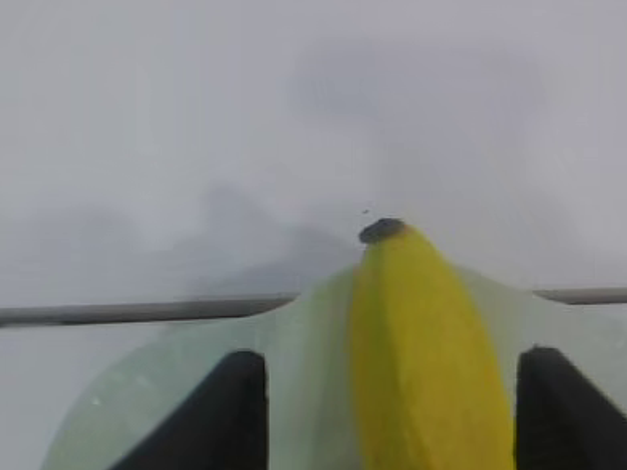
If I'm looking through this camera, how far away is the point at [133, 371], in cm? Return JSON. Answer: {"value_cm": 22.8}
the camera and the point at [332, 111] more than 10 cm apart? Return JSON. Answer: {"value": true}
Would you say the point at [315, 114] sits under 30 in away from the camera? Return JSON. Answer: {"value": true}
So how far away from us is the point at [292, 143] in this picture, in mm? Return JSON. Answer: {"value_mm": 273}
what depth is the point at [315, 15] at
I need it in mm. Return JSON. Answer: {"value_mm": 297}
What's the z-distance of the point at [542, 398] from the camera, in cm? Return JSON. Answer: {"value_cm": 10.1}
